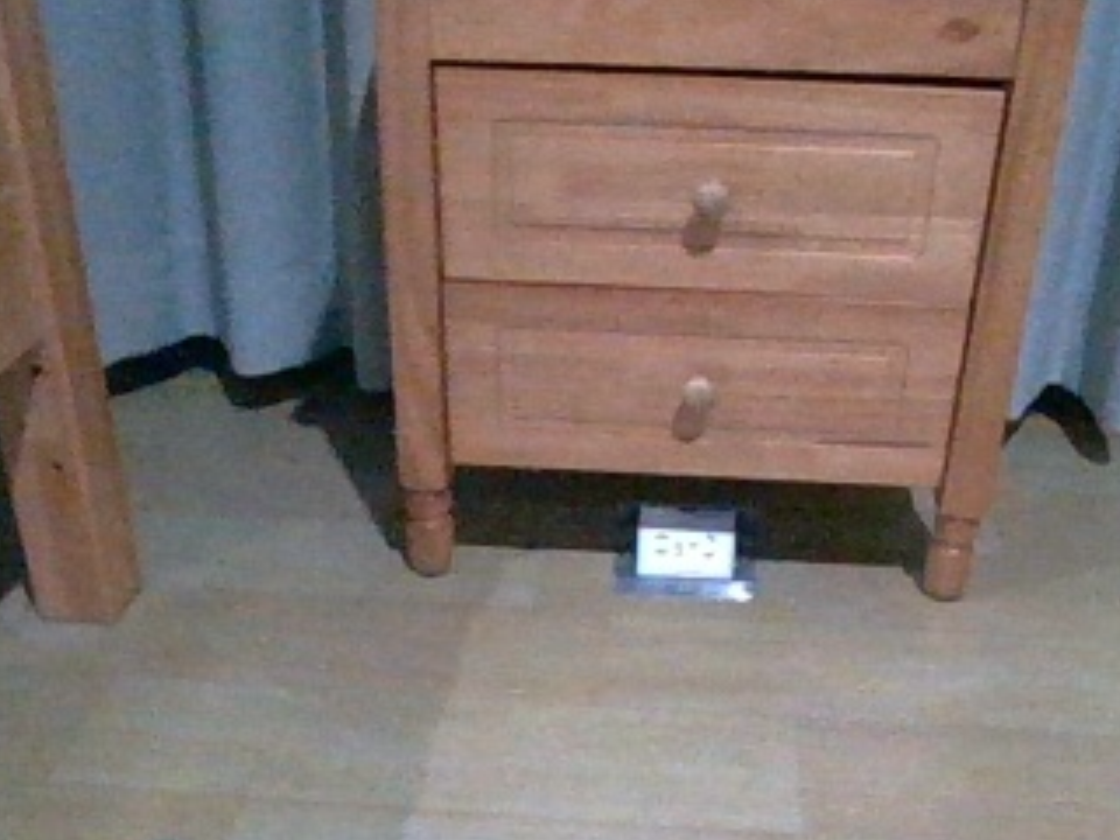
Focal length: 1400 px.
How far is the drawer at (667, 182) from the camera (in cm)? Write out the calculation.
Actual size ~ 36.7 cm
Endpoints: (441, 172), (987, 198)
Apparent size = sqrt((987 - 441)**2 + (198 - 172)**2) = 547 px
Distance from the camera = focal length * actual size / apparent size = 1400 * 36.7 / 547 = 93.9 cm
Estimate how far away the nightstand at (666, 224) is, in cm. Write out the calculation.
Actual size ~ 44.3 cm
Endpoints: (386, 211), (1037, 242)
Apparent size = sqrt((1037 - 386)**2 + (242 - 211)**2) = 652 px
Distance from the camera = focal length * actual size / apparent size = 1400 * 44.3 / 652 = 95.1 cm
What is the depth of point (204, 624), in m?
1.072
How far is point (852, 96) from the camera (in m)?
0.912
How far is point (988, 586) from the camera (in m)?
1.166
